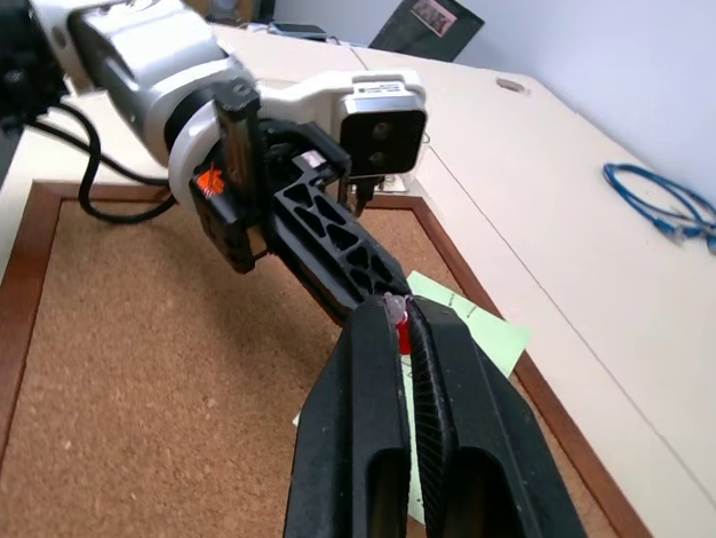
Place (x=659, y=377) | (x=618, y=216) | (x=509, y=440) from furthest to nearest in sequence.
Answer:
1. (x=618, y=216)
2. (x=659, y=377)
3. (x=509, y=440)

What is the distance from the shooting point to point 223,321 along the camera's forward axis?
0.248 meters

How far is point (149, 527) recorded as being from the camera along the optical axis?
0.167m

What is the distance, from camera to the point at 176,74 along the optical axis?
195mm

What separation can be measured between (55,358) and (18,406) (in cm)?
2.6

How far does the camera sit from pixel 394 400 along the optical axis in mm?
64

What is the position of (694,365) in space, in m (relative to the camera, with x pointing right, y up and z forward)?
(0.264, -0.076, 0.353)

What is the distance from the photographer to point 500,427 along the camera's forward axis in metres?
0.062

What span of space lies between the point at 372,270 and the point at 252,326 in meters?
0.118

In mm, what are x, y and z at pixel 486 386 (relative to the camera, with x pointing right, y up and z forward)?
(19, -18, 68)

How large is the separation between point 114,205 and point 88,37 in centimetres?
11.9

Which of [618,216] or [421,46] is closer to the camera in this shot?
[618,216]

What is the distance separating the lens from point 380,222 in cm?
36.1

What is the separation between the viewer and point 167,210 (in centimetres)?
30.6

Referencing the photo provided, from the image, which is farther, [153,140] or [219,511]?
[153,140]

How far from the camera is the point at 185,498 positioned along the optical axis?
17.8 centimetres

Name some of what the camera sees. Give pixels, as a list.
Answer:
- red pushpin (402,327)

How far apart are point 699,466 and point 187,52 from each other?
1.216 ft
